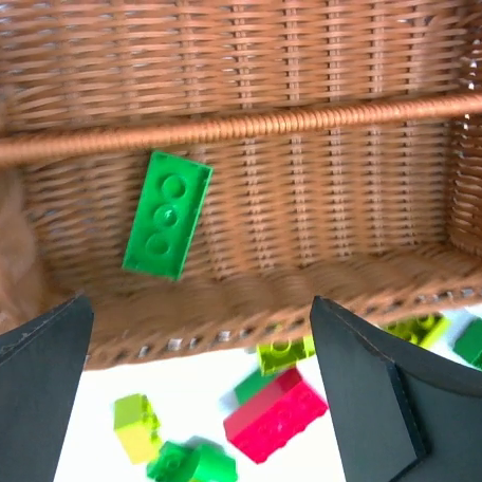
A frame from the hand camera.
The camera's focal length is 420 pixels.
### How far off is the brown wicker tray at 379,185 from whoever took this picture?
Somewhere near 25.2 cm.

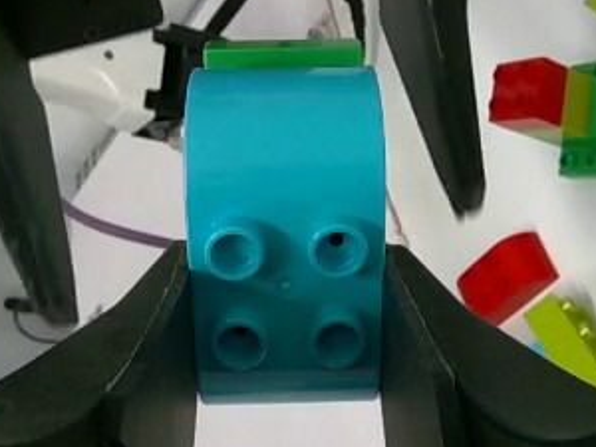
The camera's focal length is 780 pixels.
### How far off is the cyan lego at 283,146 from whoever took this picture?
Somewhere near 12.3 cm.

